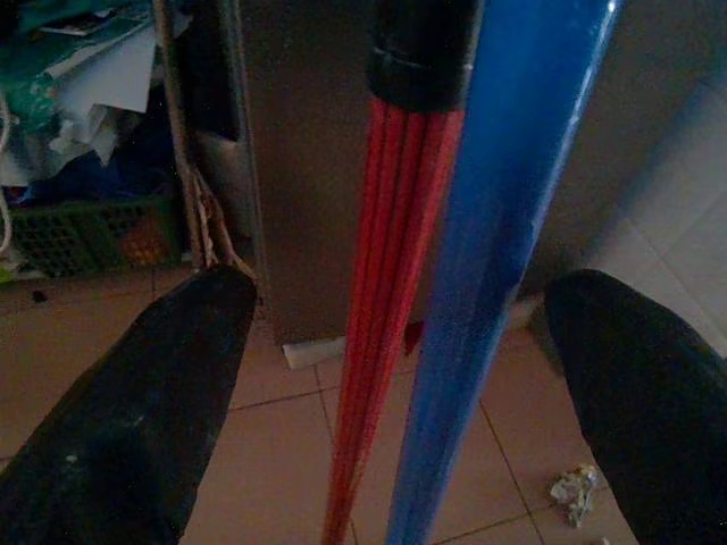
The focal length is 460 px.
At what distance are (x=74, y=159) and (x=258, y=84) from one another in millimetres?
469

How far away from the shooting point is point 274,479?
72.7 centimetres

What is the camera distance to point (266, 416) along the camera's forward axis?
0.79m

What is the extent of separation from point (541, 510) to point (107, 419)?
84.2 centimetres

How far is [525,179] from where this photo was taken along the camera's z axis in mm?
74

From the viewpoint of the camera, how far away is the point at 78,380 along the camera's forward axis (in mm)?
64

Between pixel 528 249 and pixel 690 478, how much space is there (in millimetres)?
43

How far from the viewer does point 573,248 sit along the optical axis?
32.03 inches

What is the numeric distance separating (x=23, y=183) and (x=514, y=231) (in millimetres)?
800

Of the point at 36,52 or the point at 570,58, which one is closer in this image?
the point at 570,58

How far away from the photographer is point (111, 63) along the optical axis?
0.56 meters

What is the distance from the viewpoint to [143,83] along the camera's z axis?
571mm

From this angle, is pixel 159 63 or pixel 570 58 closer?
pixel 570 58

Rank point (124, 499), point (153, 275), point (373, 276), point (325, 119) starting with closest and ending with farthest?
point (124, 499), point (373, 276), point (325, 119), point (153, 275)

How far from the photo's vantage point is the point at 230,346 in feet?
0.28

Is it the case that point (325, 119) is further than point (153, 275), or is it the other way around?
point (153, 275)

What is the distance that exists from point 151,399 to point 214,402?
0.71 inches

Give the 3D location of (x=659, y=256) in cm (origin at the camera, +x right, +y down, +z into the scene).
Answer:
(48.0, -1.9, 74.9)

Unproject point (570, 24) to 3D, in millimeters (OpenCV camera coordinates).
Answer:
(27, -32, 60)

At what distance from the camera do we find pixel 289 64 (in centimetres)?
40.7

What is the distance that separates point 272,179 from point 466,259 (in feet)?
1.44

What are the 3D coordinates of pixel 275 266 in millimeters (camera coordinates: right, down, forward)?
(-123, -2, 611)

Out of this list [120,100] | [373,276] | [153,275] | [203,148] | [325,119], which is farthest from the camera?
[153,275]
